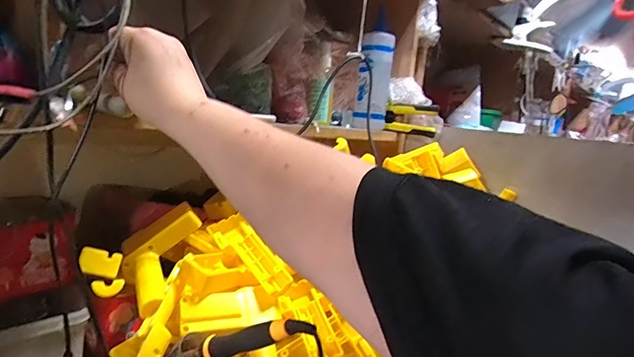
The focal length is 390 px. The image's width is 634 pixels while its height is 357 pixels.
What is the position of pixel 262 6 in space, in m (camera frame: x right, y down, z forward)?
(-0.076, -0.240, 0.557)

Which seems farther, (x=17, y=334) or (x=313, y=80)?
(x=313, y=80)

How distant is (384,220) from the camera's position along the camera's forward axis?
8.27 inches

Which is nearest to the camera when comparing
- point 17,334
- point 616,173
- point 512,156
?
point 17,334

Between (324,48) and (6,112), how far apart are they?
475 millimetres

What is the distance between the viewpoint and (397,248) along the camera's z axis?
0.663ft

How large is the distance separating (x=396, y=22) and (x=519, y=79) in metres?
0.745

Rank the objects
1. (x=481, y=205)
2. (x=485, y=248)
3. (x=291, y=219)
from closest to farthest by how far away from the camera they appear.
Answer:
1. (x=485, y=248)
2. (x=481, y=205)
3. (x=291, y=219)

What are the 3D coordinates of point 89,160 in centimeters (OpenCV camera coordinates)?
(-35.6, -2.8, 61.7)

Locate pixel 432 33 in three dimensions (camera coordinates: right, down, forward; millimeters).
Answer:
(218, -274, 754)

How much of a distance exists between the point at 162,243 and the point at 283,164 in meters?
0.326

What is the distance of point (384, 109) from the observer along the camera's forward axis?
2.484 feet

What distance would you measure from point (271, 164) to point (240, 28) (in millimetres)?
368

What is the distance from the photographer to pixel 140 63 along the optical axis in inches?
12.74

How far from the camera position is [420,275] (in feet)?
0.641

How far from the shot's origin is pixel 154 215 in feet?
1.824

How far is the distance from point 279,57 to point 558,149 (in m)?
0.474

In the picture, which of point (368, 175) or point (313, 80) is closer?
point (368, 175)

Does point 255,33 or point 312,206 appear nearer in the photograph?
point 312,206

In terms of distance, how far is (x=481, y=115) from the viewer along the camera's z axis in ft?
3.947

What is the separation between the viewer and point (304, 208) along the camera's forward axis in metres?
0.241

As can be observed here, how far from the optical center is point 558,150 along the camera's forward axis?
646 mm

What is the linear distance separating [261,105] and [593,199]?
1.949ft
